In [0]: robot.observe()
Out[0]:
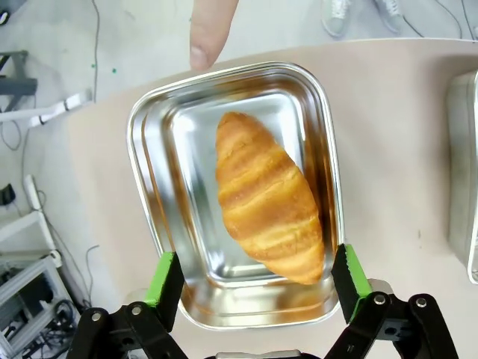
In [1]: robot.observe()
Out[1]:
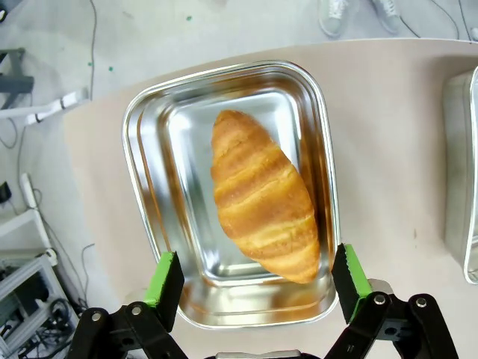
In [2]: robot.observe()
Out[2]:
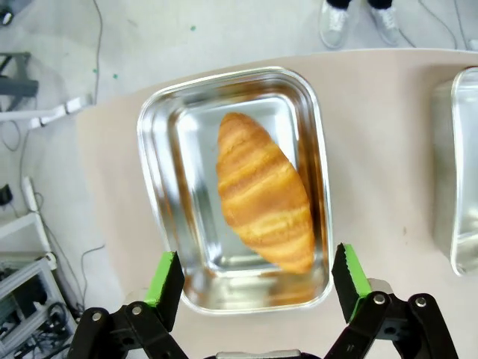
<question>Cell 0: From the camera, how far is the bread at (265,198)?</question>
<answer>0.17m.</answer>
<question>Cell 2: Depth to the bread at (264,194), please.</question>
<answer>The depth is 0.19m.</answer>
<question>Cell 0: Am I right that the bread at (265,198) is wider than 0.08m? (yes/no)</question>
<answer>no</answer>
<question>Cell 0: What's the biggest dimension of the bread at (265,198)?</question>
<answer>0.11m or so.</answer>
